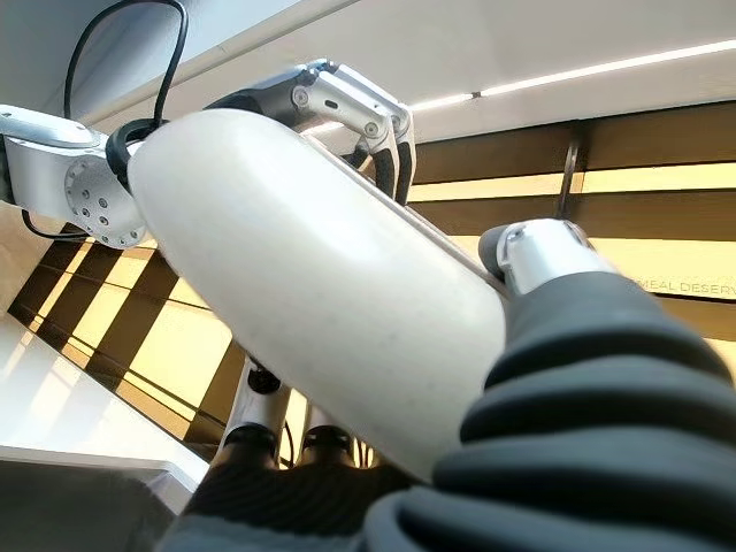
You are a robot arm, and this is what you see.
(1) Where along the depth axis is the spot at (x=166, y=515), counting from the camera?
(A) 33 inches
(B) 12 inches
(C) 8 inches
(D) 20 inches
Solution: (D) 20 inches
